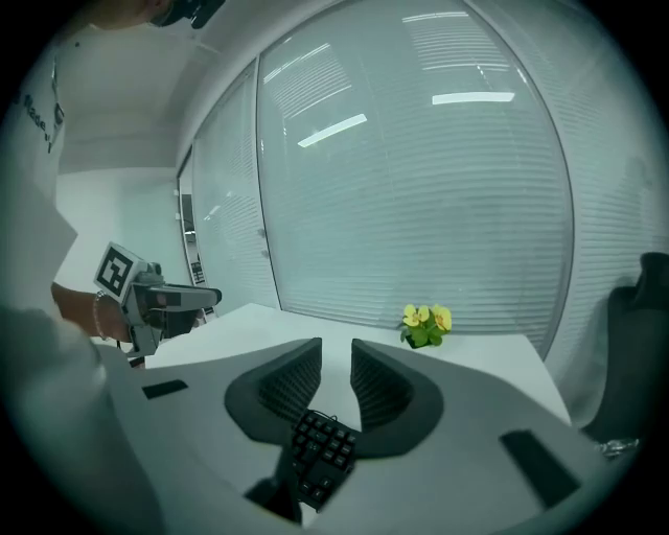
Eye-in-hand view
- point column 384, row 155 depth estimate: 38.1 centimetres
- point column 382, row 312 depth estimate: 49.7 centimetres
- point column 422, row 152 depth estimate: 33.1 centimetres
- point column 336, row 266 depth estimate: 54.3 centimetres
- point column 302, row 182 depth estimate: 52.8 centimetres
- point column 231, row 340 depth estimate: 49.3 centimetres
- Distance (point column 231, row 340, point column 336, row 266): 47.7 centimetres
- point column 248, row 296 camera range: 84.1 centimetres
